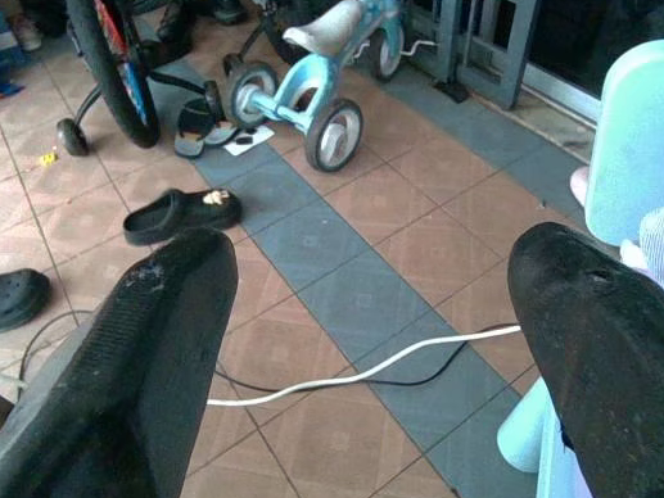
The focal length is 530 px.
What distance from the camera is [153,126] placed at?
4.248 ft

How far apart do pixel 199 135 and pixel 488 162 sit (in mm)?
704

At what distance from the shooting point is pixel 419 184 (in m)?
1.16

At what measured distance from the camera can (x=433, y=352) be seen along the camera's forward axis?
921 mm

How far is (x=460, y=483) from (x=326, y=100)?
2.715ft

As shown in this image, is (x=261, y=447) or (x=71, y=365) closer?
(x=71, y=365)

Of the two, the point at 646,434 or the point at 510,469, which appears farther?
the point at 510,469

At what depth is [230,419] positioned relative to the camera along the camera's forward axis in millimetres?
880

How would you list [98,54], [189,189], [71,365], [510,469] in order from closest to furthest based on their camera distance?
[71,365]
[510,469]
[98,54]
[189,189]

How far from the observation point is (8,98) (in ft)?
4.88

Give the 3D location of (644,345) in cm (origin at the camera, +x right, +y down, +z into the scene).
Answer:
(3.8, 1.2, 6.3)

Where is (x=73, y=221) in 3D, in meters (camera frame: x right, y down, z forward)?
(-0.585, -0.063, 1.183)

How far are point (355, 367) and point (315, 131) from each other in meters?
0.50

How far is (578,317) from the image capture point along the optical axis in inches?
2.95

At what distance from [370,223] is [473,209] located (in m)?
0.22

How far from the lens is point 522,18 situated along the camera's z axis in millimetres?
1097

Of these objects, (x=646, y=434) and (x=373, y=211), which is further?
(x=373, y=211)

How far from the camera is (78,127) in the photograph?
1.27 meters

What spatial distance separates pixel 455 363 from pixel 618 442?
2.860ft

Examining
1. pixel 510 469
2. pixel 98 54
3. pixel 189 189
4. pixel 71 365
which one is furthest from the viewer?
pixel 189 189

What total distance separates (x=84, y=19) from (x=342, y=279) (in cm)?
71.6

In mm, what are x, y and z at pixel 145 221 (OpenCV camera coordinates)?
(-399, -59, 1117)

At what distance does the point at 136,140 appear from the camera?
1.18m
